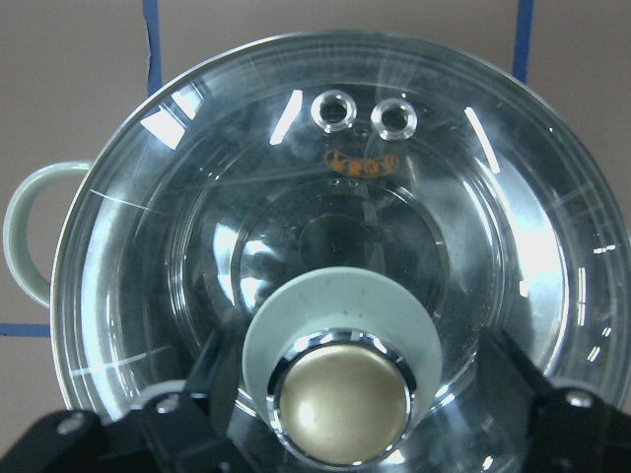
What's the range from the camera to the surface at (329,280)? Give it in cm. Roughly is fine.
Close to 15 centimetres.
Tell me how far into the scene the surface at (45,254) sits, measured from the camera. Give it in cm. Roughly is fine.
33 centimetres, roughly.
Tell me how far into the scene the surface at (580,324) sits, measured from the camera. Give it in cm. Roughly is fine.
The surface at (580,324) sits about 19 centimetres away.
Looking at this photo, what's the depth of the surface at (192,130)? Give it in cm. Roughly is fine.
18 centimetres.
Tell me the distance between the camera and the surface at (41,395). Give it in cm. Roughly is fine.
35 centimetres or so.
